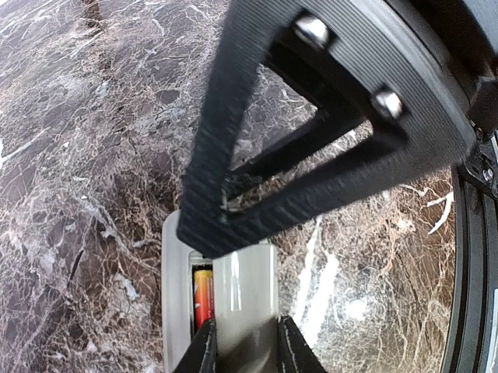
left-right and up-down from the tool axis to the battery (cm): left 2 and up 1
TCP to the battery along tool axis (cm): 2
